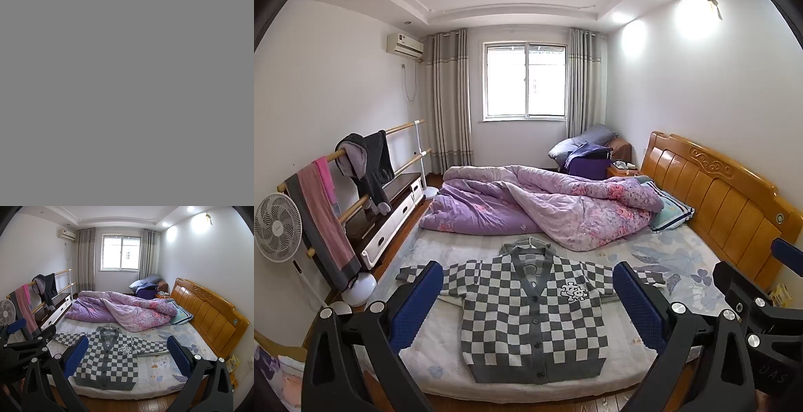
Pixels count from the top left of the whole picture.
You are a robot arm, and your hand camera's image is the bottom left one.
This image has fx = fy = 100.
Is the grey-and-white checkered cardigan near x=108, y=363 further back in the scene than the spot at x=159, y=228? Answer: no
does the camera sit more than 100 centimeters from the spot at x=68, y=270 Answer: yes
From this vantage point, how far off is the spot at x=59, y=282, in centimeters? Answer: ~219.1 centimeters
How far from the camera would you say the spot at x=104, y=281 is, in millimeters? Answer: ~3287 millimeters
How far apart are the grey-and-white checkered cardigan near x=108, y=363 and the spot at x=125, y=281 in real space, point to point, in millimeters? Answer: ~2991 millimeters
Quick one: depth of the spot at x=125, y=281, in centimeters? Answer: ~335.1 centimeters
